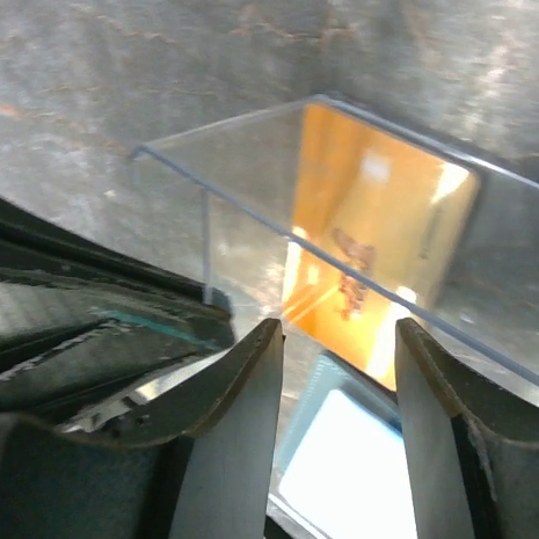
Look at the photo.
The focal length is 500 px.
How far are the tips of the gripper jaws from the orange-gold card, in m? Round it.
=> 0.04
